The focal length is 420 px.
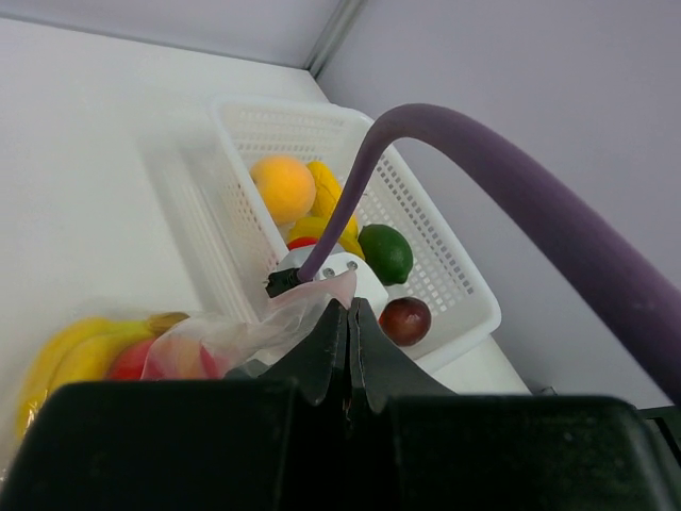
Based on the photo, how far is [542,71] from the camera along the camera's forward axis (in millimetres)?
563

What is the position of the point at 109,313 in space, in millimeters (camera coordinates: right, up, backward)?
(-203, -49, -353)

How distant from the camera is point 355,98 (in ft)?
2.568

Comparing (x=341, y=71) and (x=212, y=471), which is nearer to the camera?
(x=212, y=471)

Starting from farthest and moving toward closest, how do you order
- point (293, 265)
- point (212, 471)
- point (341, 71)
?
point (341, 71), point (293, 265), point (212, 471)

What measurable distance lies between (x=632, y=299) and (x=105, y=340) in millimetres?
336

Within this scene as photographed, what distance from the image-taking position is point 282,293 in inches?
7.39

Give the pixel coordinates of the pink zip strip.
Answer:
(320, 291)

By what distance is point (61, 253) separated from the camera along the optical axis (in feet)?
1.173

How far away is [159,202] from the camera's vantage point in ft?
1.451

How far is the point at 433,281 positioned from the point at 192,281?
0.973 ft

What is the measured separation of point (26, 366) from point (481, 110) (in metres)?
0.627

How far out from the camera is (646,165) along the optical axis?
498mm

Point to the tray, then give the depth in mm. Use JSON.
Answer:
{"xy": [452, 279], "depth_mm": 526}

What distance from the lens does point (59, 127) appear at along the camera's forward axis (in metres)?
0.426

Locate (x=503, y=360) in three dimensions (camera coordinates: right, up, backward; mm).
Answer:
(238, -157, -624)

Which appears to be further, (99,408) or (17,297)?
(17,297)

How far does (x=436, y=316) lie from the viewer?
536mm

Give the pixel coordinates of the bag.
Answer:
(214, 341)

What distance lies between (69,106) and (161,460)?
1.759 feet
